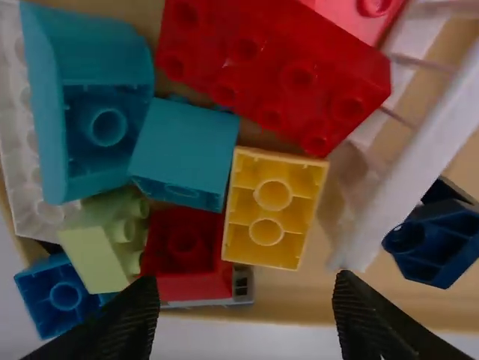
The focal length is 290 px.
To align with the gripper, the glossy red brick at <182, 255> must be shifted in the image frame to the right.
Seen from the camera, the offset of the small yellow block at <275, 187> from the glossy red brick at <182, 255> is 3.6 centimetres right, 2.7 centimetres up and 1.1 centimetres back.
